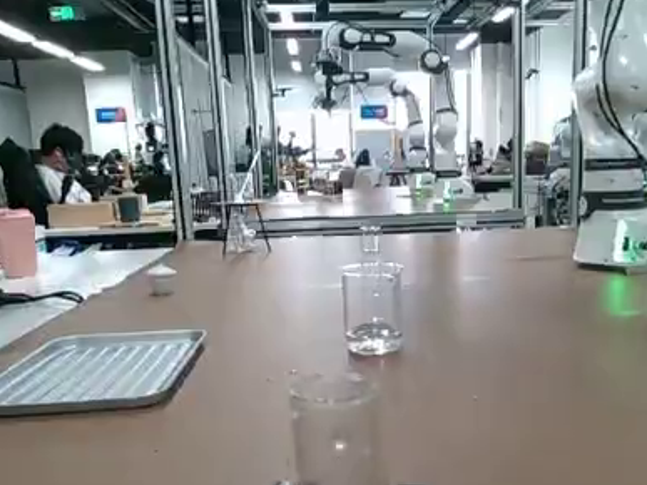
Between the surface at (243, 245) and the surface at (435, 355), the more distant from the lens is the surface at (243, 245).
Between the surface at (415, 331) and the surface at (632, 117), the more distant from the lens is the surface at (632, 117).
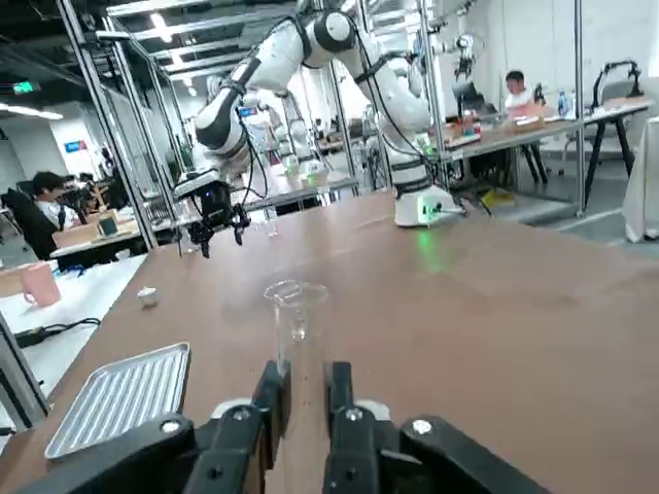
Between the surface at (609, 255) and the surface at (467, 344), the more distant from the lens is the surface at (609, 255).
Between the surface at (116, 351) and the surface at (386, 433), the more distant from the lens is the surface at (116, 351).
